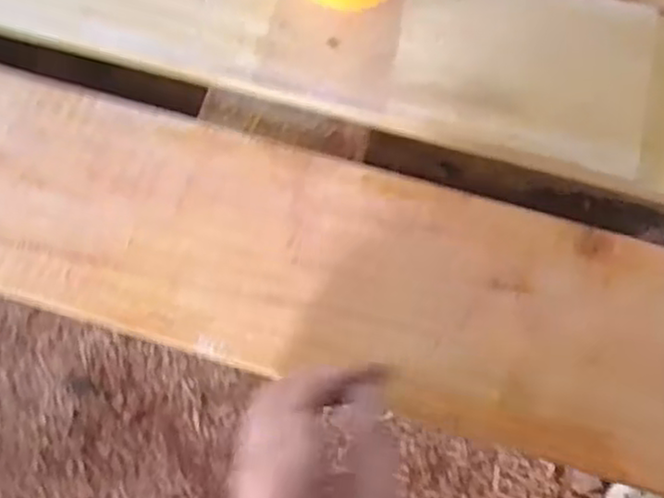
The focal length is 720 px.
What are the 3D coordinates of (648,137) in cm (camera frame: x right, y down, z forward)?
(22.8, -8.1, 51.8)

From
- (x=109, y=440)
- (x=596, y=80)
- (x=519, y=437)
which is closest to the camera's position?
(x=519, y=437)

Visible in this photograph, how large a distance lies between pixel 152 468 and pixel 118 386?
0.15 metres

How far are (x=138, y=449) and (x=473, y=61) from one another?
0.98m

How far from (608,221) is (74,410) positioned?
3.304ft

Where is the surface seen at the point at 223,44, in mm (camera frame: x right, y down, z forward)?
(-84, -157, 536)

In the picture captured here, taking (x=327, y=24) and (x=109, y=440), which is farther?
(x=109, y=440)

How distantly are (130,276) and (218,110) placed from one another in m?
0.15

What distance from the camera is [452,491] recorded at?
4.084 ft

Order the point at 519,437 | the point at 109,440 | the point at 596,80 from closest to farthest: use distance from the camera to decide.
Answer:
the point at 519,437
the point at 596,80
the point at 109,440

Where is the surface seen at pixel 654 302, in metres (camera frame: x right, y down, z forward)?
(0.209, 0.033, 0.479)

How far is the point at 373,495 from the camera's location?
35.8 centimetres

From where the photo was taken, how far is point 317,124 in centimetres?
53.7

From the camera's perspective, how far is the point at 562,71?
1.736 feet

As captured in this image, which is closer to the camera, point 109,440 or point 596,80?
point 596,80

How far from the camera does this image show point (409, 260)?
48.3 cm

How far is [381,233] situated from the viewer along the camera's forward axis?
19.23 inches

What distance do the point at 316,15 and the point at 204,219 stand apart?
185 millimetres

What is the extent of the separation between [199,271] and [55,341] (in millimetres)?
933

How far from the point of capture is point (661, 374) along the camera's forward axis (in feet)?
1.52

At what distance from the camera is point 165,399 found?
1.28 metres

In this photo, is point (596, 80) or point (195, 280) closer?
point (195, 280)

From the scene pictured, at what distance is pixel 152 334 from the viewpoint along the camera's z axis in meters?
0.46
